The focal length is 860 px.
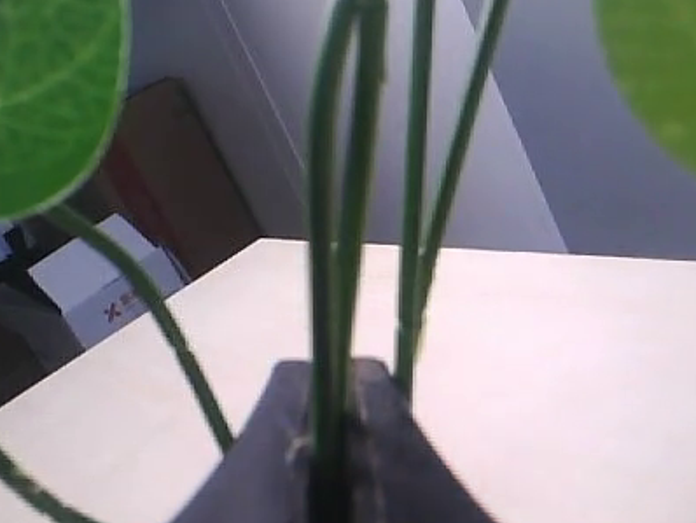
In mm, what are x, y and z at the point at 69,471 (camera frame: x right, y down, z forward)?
(-163, 122, 518)

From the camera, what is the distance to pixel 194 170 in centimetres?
187.9

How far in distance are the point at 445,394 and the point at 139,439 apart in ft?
0.662

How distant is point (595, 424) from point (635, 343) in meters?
0.054

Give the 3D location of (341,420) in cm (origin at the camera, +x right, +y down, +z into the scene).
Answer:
(-0.1, 1.8, 10.0)

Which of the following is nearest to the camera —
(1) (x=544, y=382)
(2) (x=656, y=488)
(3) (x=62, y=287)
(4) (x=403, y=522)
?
(4) (x=403, y=522)

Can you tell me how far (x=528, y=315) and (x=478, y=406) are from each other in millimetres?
73

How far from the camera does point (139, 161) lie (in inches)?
71.09

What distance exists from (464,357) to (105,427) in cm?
24.7

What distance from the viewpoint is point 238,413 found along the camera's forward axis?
0.491 m

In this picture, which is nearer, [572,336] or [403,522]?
[403,522]

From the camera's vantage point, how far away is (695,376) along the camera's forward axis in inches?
13.67

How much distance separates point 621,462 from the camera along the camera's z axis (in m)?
0.323

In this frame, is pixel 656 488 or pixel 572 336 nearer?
pixel 656 488

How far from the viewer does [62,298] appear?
155.8cm

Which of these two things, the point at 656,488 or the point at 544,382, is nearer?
the point at 656,488

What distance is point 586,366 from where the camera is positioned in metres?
0.384

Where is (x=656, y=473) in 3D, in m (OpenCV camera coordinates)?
(0.107, 0.073, 0.310)

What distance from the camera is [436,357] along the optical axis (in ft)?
1.476

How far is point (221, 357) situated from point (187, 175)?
4.406 feet

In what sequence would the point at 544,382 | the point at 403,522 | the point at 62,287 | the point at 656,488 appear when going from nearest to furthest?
the point at 403,522 → the point at 656,488 → the point at 544,382 → the point at 62,287

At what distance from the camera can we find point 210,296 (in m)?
0.698

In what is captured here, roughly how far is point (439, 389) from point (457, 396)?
14 millimetres
